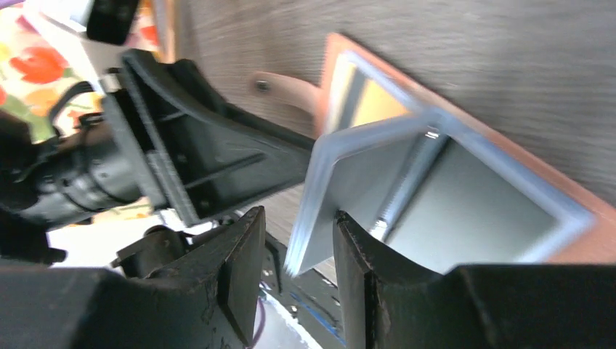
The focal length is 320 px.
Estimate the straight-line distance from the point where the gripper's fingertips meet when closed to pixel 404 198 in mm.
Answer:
61

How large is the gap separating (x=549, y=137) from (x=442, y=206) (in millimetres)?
56

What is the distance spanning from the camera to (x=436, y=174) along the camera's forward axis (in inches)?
6.01

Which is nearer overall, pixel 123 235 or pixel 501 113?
pixel 501 113

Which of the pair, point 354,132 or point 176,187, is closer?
point 354,132

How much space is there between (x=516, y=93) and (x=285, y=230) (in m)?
0.253

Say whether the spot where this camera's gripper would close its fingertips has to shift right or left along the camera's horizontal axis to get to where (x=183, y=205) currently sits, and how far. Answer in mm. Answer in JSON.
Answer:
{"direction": "left", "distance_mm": 65}

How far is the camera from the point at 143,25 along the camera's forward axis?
12.63 inches

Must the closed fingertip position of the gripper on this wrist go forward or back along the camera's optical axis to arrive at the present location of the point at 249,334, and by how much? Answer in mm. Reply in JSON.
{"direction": "back", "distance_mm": 40}

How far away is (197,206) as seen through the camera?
181 millimetres

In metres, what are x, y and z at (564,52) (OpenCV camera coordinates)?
(0.086, -0.041, 0.102)

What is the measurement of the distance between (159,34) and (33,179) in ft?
0.700

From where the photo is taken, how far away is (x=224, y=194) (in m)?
0.191

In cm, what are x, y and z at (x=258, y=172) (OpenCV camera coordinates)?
(-2.7, -0.3, 18.7)

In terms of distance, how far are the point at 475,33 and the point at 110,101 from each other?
6.99 inches

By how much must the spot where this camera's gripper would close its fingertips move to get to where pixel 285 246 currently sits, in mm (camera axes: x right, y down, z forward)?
(-18, 58, 199)

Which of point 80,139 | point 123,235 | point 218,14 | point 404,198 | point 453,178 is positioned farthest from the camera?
point 123,235

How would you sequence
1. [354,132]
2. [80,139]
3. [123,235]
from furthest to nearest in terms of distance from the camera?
[123,235] > [80,139] > [354,132]

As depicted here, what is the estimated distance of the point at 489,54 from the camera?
0.120 metres

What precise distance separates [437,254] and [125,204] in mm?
199

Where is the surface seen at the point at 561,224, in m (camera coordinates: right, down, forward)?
(0.096, 0.017, 0.116)

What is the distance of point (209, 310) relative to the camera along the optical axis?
0.062 m

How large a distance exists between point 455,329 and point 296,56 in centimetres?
21.0

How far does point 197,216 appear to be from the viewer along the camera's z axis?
0.587 feet

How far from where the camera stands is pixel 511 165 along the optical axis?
12.3cm

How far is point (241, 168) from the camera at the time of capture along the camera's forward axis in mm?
185

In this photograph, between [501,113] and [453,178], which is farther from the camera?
[453,178]
